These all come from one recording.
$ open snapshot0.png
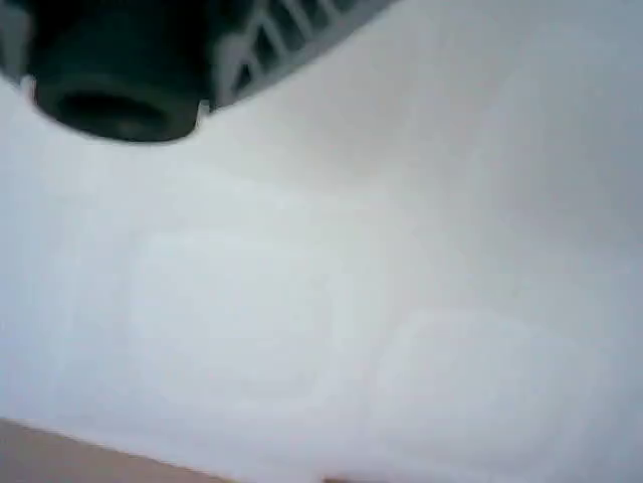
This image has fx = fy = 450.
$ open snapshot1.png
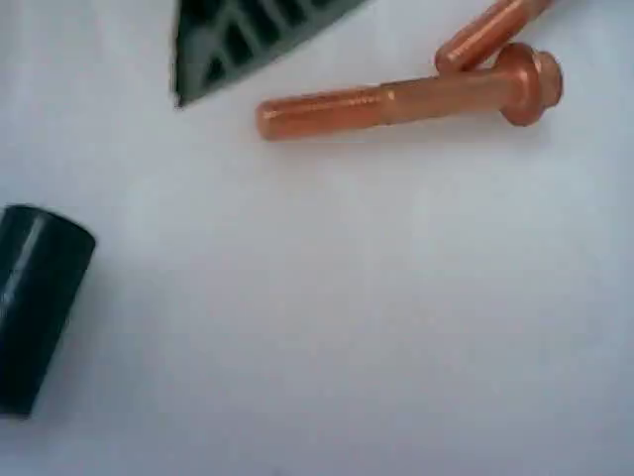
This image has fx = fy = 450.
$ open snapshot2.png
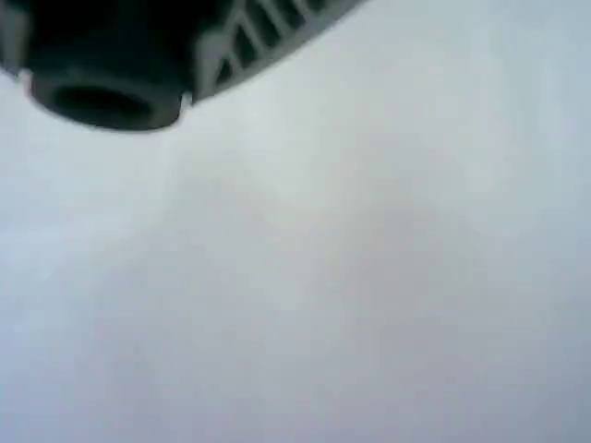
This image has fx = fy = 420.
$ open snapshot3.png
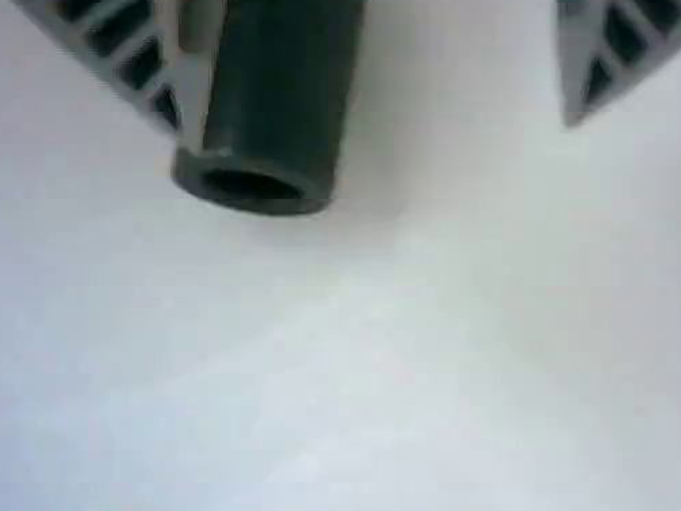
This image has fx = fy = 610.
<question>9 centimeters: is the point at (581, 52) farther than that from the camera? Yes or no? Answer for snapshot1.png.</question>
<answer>Yes</answer>
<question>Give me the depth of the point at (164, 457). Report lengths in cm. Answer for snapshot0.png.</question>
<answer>Approx. 17.9 centimeters</answer>
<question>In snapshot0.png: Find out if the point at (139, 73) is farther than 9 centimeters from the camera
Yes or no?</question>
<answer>No</answer>
